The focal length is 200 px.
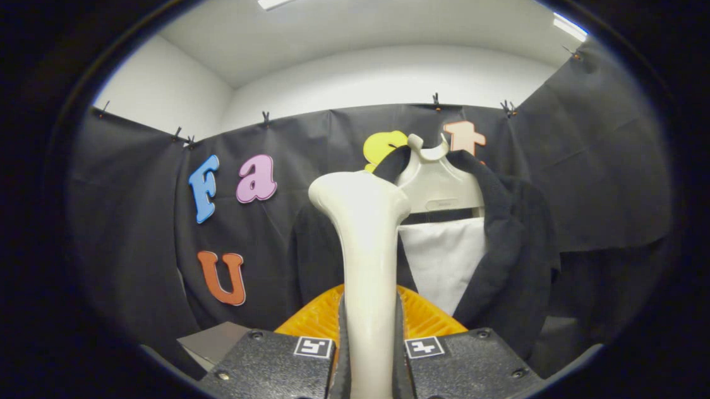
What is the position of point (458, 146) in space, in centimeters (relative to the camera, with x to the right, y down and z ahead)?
(39.5, -23.7, 68.7)

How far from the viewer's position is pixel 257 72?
3.839 feet

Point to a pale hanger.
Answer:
(439, 185)

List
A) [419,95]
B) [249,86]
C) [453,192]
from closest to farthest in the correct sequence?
[453,192] < [419,95] < [249,86]

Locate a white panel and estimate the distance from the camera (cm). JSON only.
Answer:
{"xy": [442, 260], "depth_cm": 21.4}

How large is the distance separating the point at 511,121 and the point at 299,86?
3.842 feet

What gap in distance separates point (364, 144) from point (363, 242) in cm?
67.4

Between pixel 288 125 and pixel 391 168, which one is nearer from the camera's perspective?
pixel 391 168

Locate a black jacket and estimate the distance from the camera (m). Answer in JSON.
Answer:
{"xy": [513, 250], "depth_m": 0.178}

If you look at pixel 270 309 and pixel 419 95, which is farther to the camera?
pixel 419 95

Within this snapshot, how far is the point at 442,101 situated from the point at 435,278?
895mm

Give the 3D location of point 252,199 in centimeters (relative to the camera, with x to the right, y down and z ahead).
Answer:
(-40.8, 0.0, 73.9)

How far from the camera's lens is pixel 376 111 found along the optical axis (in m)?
0.778

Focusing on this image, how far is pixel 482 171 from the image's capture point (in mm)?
237

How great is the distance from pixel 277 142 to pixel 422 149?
0.690 meters

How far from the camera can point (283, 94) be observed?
1.027 meters

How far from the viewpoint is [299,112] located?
0.879m

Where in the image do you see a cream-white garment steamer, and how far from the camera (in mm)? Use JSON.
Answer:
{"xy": [366, 250], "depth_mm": 117}

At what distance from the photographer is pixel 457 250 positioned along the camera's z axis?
0.214 meters

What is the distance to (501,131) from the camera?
69.4 cm

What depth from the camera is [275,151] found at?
77.6cm
